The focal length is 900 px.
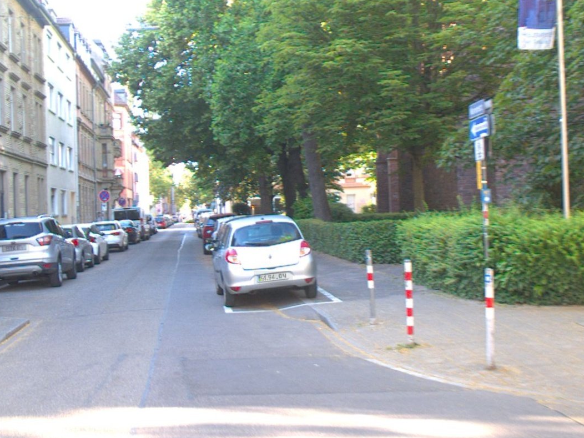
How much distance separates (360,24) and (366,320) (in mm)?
14369

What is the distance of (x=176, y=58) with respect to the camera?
46.3 metres

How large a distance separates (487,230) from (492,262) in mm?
470

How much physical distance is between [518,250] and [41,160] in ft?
118

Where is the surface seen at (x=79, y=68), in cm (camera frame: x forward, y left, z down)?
(6274, 1494, -1007)

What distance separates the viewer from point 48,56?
48379 millimetres

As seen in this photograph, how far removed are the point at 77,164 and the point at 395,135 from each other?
128ft

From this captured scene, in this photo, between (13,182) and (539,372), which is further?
(13,182)

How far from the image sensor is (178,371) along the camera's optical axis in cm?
903

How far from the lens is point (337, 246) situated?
87.9 feet

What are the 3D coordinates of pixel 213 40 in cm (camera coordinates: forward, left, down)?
(3320, 292, -631)

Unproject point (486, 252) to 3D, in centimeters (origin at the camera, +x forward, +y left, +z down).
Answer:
(1357, -294, 49)

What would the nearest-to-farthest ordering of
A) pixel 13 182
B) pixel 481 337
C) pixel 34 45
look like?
1. pixel 481 337
2. pixel 13 182
3. pixel 34 45

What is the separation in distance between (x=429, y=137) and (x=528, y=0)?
31.6 ft

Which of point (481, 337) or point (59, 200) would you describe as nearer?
point (481, 337)

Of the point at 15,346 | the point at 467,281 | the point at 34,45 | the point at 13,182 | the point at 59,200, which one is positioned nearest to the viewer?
the point at 15,346

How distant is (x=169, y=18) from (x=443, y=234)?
28386 mm

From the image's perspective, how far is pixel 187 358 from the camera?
9923 mm

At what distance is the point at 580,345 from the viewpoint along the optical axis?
9.83m

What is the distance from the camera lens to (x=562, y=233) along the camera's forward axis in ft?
41.5

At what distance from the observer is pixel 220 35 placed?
3311cm

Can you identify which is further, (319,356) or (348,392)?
(319,356)

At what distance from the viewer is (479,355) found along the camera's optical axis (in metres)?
9.72
